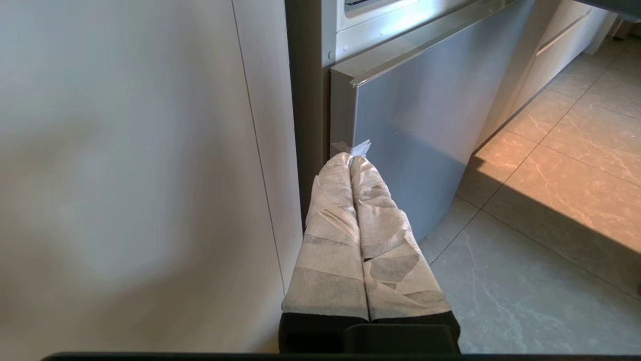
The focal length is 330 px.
### ok so the point at (91, 320) and the point at (513, 153), which one is further away from the camera in this shot
The point at (513, 153)

### Find the distance between the point at (494, 236) and the camera. Report lengths in mm. No need to be exact.
1186 millimeters

### How far is the point at (281, 226) from me, looking through this camera? Report lengths in mm. No need to be exact.
596 millimeters

### closer to camera: the point at (512, 152) or the point at (488, 246)?
The point at (488, 246)

### How far from the point at (494, 236) is the point at (281, 226)? Report lengths in mm. No need to be exact.
929 millimeters

### Determine the distance from the point at (488, 246) to the point at (513, 153). Report lengths in mm. No need to be exact.
582 millimeters

### Need depth of the point at (236, 171) from the camera. Report lengths in mm. No need to be exact.
439 millimeters

